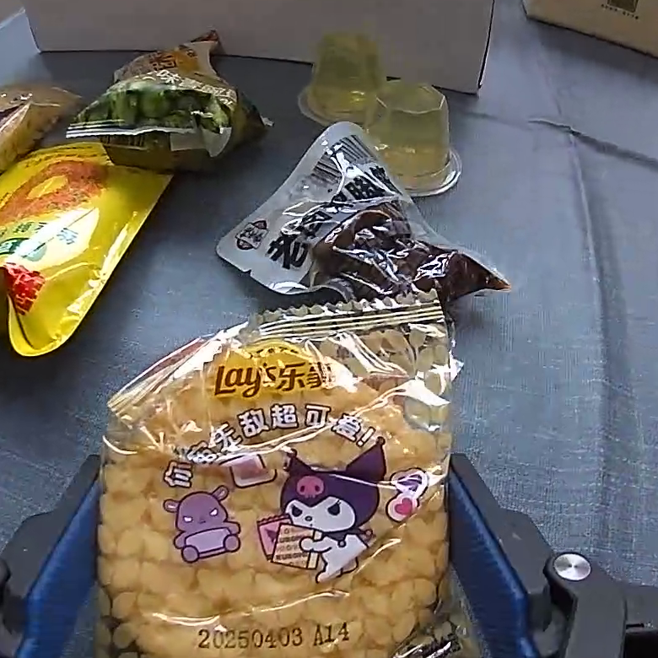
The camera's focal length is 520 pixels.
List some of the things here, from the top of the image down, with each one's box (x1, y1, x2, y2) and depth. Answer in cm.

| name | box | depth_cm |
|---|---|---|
| green snack packet | [67, 31, 270, 171] | 16.8 |
| jelly cup | [299, 32, 386, 125] | 20.3 |
| jelly cup | [365, 80, 461, 197] | 17.2 |

